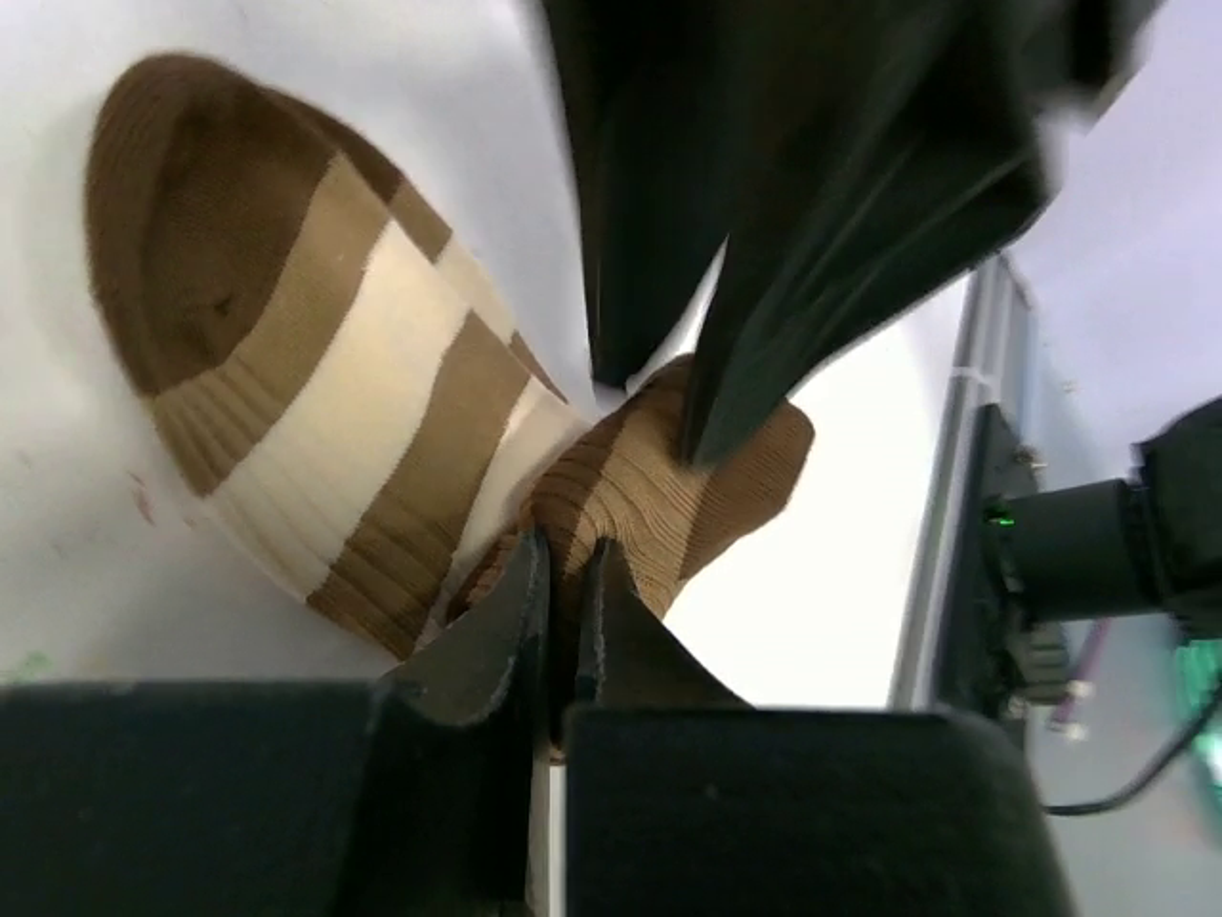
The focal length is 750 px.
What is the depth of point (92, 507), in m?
0.118
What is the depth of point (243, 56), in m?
0.156
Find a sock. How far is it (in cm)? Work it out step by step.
Location: (316, 348)
Edges: (103, 111), (486, 550)
Span in pixels = √((486 − 103)² + (550 − 111)²) = 583 px
Real span ≈ 10.7 cm
Distance = focal length × real span ÷ span in pixels = 750 × 10.7 ÷ 583 = 13.8 cm
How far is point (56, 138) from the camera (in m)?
0.127
